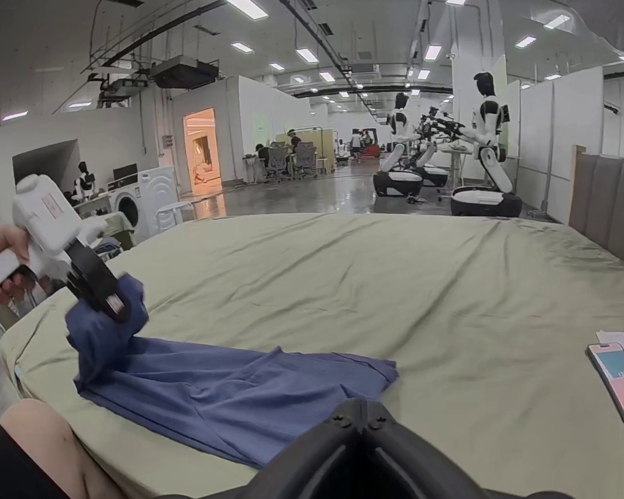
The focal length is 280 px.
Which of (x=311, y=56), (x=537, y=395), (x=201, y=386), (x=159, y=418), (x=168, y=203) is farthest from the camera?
(x=311, y=56)

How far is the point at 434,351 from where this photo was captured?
348 mm

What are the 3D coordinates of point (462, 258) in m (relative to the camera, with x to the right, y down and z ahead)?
(0.388, 0.015, 0.647)

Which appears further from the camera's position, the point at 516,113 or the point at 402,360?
the point at 516,113

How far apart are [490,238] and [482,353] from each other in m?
0.60

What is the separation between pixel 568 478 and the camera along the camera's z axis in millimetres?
119

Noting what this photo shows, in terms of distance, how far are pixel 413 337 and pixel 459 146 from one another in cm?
391.2

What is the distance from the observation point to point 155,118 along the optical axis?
22.007 feet

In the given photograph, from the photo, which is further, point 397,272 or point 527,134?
point 527,134

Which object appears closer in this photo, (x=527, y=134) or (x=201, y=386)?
(x=201, y=386)

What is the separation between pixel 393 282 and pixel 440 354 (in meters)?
0.24

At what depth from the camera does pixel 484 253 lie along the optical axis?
2.180 feet

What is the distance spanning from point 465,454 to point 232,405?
27.4 centimetres

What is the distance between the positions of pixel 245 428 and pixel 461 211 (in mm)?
2708

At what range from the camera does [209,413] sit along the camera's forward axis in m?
0.29

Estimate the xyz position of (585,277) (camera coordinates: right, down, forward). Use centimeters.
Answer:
(68.8, 4.5, 46.1)

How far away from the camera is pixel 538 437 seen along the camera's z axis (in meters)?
0.18

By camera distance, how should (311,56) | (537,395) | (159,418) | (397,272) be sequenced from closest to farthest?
(537,395)
(159,418)
(397,272)
(311,56)

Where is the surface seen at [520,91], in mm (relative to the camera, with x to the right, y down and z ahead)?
(3001, -2597, 2993)

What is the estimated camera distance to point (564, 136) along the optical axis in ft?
6.68

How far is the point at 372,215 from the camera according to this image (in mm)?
1144

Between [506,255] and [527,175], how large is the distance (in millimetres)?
3690

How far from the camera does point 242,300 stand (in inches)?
22.01
